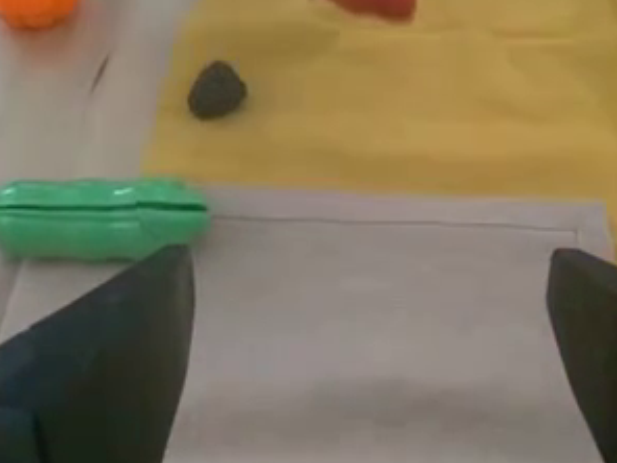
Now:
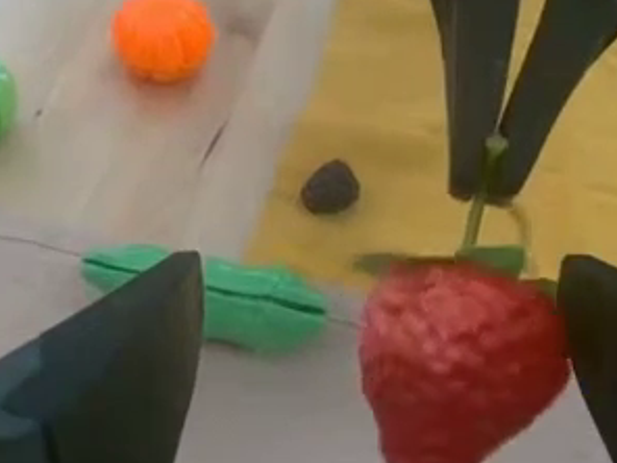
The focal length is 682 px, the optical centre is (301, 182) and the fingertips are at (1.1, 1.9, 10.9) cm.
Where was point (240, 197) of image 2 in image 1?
[131, 119]
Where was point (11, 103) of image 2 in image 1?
out of view
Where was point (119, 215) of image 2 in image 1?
[9, 163]
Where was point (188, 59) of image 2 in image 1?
out of view
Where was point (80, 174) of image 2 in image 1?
out of view
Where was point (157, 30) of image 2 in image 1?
out of view
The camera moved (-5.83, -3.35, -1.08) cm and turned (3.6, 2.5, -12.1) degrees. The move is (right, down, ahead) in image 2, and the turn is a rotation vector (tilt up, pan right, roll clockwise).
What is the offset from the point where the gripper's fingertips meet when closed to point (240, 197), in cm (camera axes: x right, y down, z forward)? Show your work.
In image 1: (131, 119)
Lens distortion: small
With the camera's turn undone = (131, 119) rotated by (-3.6, -2.5, 12.1) degrees = (113, 124)
Disparity in x = 113 − 240 = -127 px
Pixels from centre = 113 − 301 = -188 px
Depth = (focal length × move right − pixels from centre × move ahead) ÷ disparity = (682 × (-5.83) − (-188) × (-1.08)) ÷ (-127) = (-3976.06 − 203.04) ÷ (-127) = -4179.1 ÷ (-127) = 32.9 cm
Right of the camera = (x − centre x) × depth ÷ focal length = (240 − 301) × 32.9 ÷ 682 = -2.9 cm
Down from the camera = (y − centre y) × depth ÷ focal length = (197 − 182) × 32.9 ÷ 682 = 0.7 cm
From the fingertips = (right, down, depth) − fingertips = (-2.9, 0.7, 32.9) − (1.1, 1.9, 10.9) = (-4.0, -1.2, 22.0) cm
If I closed now, would that point be between the fingertips? no
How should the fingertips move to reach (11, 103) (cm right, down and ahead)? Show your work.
In image 1: out of view, so can't triangulate
Depth ≈ 30.7 cm
Right of the camera = (x − centre x) × depth ÷ focal length = (11 − 301) × 30.7 ÷ 682 = -13.1 cm
Down from the camera = (y − centre y) × depth ÷ focal length = (103 − 182) × 30.7 ÷ 682 = -3.6 cm
From the fingertips = (right, down, depth) − fingertips = (-13.1, -3.6, 30.7) − (1.1, 1.9, 10.9) = (-14.2, -5.5, 19.8) cm
If I closed now, would that point be between the fingertips? no
